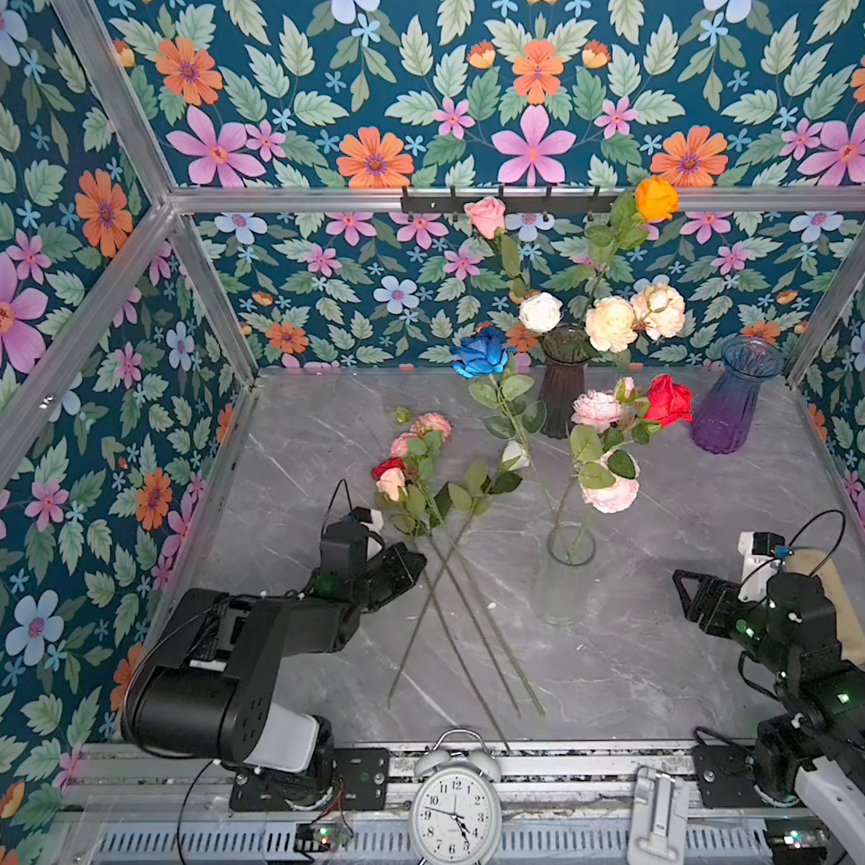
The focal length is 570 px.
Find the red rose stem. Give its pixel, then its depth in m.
(669, 402), 0.595 m
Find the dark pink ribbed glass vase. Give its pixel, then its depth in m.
(563, 350), 0.930 m
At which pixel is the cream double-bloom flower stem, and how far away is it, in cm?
(614, 322), 77.6 cm
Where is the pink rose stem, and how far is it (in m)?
(486, 215), 0.845 m
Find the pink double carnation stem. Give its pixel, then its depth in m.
(607, 475), 0.640 m
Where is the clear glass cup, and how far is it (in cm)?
(570, 553), 79.2 cm
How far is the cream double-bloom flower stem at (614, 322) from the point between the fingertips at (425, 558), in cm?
48.1
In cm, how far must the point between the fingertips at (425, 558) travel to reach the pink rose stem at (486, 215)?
54.8
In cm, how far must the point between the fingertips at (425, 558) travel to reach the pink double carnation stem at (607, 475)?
41.6
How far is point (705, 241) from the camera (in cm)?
102.3
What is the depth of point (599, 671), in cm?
84.5
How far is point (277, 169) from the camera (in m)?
0.915
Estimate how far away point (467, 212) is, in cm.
85.6
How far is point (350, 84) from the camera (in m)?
0.819
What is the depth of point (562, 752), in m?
0.784
